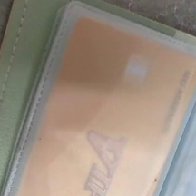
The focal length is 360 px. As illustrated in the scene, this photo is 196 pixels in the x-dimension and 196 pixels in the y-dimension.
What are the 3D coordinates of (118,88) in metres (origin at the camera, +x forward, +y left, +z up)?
(0.127, -0.007, 0.003)

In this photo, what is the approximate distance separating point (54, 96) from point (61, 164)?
0.080 ft

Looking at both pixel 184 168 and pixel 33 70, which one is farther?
pixel 184 168

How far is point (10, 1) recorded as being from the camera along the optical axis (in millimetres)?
108

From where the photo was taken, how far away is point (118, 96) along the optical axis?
12.8 centimetres

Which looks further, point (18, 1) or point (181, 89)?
point (181, 89)

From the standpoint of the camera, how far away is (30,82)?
0.116 meters

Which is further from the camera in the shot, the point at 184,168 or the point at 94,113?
the point at 184,168

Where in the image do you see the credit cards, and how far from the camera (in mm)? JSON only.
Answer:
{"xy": [94, 158], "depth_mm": 128}

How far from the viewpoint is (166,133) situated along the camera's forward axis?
0.138 m

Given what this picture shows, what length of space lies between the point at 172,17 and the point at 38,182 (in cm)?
7.7

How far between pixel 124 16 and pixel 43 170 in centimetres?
6.0

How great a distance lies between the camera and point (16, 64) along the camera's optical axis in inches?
4.40

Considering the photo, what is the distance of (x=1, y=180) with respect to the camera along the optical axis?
12.3cm

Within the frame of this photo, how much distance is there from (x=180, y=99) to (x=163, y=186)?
36mm

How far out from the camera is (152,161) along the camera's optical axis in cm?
13.8

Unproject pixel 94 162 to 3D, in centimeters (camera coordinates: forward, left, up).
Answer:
(12.9, 0.1, -2.3)

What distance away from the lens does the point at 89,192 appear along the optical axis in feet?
0.428
